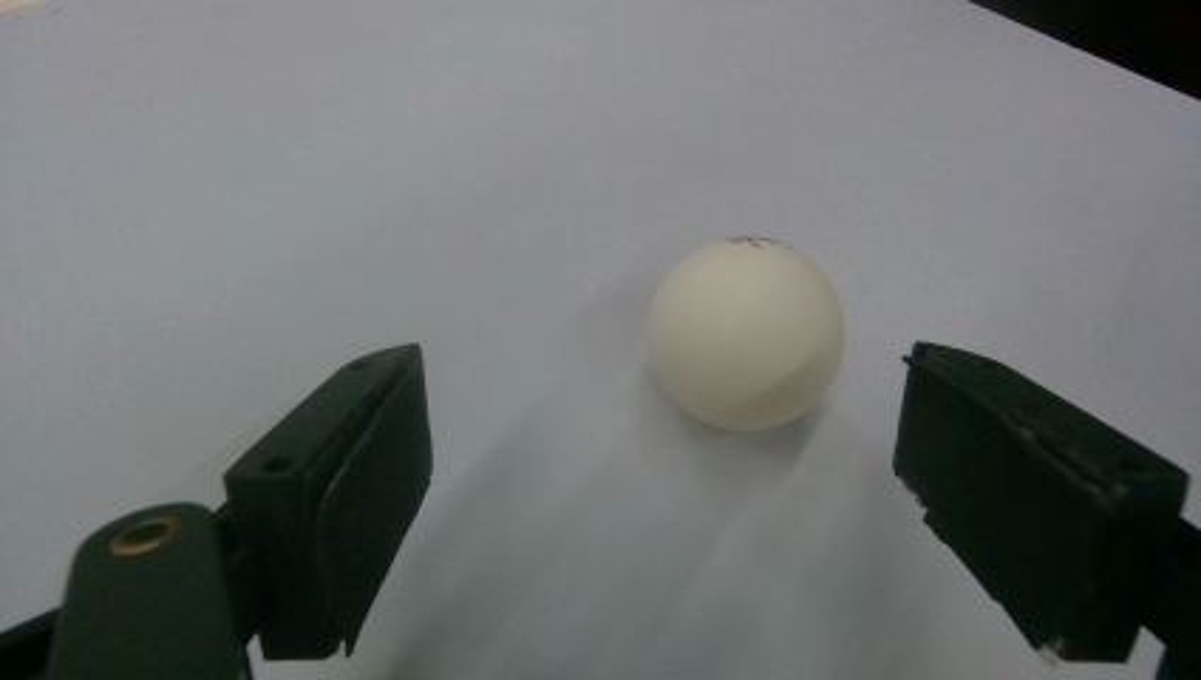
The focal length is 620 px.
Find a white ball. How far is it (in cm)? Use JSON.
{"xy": [743, 307], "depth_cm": 11.3}
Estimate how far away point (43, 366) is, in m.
0.127
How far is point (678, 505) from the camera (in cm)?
12.8
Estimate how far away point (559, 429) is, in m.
0.134
